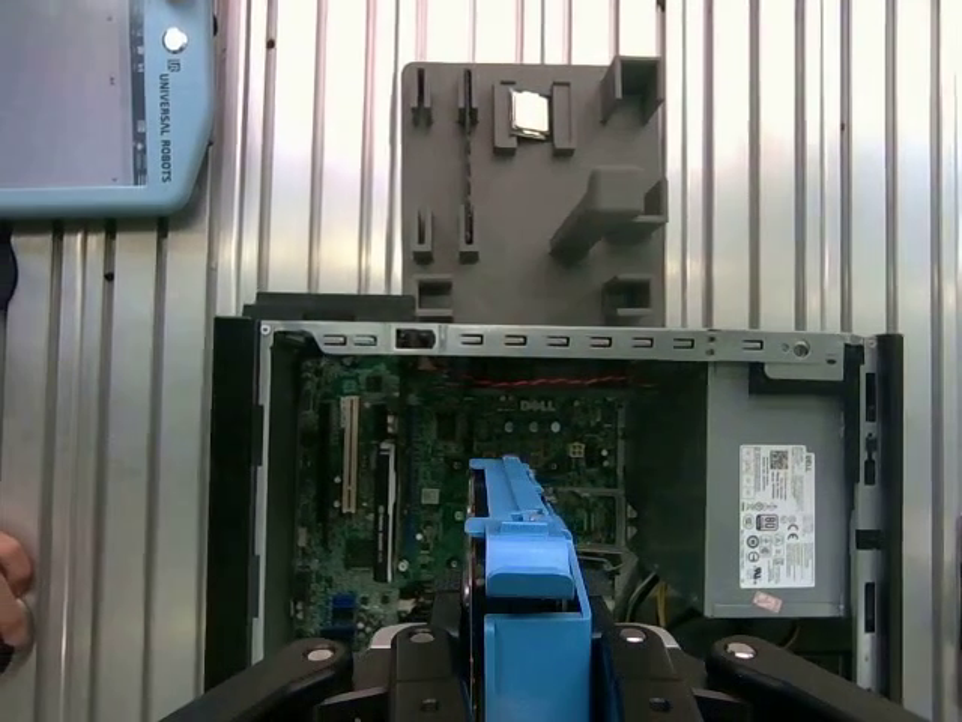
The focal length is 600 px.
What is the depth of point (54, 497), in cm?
45.7
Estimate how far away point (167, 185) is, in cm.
43.2
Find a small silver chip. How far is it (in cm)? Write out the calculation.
Pixel: (529, 106)
Edges: (529, 92), (529, 137)
Span in the image = 137 - 92 = 45 px
True span: about 3.6 cm
Distance = focal length * true span / span in the image = 600 * 3.6 / 45 = 48.0 cm
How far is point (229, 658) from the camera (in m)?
0.291
